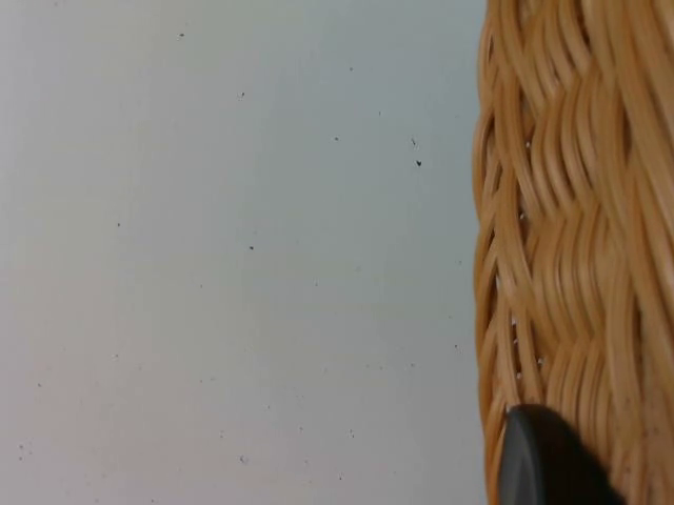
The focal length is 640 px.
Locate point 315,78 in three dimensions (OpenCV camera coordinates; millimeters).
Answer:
(-12, -86, 300)

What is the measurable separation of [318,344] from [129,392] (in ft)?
0.26

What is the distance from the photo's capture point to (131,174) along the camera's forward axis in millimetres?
256

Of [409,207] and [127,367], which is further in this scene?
[409,207]

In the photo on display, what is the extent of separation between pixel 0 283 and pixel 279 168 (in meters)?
0.12

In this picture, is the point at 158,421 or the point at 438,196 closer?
the point at 158,421

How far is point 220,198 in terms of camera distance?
0.887 feet

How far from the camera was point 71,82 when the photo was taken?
252 mm

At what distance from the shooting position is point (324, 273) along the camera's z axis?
28.4 cm

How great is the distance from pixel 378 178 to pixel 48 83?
143mm

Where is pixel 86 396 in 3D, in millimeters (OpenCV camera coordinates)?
(-91, 48, 234)

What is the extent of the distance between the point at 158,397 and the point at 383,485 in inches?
4.03

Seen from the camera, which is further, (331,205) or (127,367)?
(331,205)

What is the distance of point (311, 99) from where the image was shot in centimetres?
29.8

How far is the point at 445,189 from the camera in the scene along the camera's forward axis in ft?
1.05

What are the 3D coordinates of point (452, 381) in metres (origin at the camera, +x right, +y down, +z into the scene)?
(0.052, 0.055, 0.301)

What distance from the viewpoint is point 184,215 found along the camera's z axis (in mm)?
262

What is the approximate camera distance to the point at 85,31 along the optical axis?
0.848 ft

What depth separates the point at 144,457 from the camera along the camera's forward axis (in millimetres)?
239

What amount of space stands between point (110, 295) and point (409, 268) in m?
0.13

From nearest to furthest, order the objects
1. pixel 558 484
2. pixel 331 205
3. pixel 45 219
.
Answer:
pixel 558 484
pixel 45 219
pixel 331 205

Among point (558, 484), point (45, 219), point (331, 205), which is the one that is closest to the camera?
point (558, 484)
